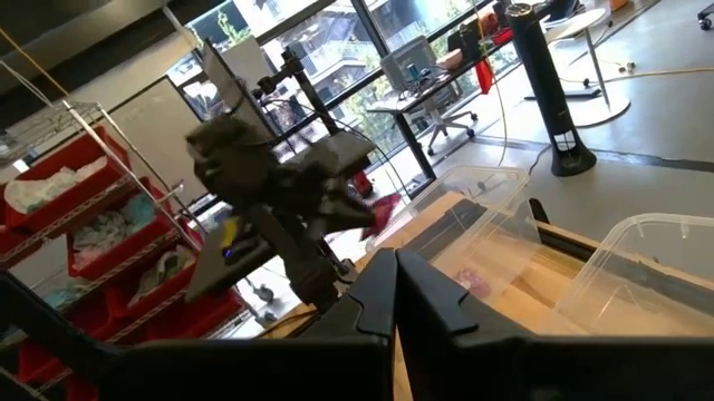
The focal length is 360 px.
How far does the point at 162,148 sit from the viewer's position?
2.783 meters

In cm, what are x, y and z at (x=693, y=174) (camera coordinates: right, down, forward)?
(155.9, -12.7, 170.5)

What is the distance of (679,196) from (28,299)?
7.358 feet

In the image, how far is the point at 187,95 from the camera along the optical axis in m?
2.911

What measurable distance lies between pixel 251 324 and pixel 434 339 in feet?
8.800

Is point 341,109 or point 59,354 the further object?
point 341,109

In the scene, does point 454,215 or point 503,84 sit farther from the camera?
point 503,84

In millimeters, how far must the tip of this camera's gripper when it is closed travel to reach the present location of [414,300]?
31

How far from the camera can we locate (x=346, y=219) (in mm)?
484

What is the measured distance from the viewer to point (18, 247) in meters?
1.927

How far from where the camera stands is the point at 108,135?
228.0 centimetres

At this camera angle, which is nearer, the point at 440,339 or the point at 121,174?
the point at 440,339

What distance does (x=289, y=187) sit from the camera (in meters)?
0.460

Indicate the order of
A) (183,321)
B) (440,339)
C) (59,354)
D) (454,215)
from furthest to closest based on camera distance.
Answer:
(183,321) > (454,215) > (59,354) > (440,339)

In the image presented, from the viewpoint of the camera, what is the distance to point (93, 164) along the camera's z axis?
211.7 centimetres

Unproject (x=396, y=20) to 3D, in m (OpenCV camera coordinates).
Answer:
(0.329, -1.825, 3.653)

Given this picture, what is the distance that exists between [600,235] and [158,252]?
2442 mm

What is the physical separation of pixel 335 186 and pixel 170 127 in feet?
9.133

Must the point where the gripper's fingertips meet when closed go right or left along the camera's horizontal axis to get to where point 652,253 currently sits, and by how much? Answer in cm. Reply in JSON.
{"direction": "right", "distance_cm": 30.0}

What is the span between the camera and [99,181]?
6.590 ft

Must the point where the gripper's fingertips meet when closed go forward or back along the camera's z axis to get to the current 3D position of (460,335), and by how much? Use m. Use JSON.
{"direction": "back", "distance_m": 0.050}

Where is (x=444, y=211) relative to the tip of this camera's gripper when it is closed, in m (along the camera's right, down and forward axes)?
(0.168, 0.004, 0.697)

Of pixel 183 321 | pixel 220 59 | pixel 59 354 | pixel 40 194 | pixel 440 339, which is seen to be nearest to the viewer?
pixel 440 339

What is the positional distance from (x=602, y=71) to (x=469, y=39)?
1409 millimetres

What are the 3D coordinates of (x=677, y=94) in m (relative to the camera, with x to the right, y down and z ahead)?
(1.983, -0.678, 2.278)

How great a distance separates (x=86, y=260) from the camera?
6.716 ft

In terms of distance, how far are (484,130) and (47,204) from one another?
3206 mm
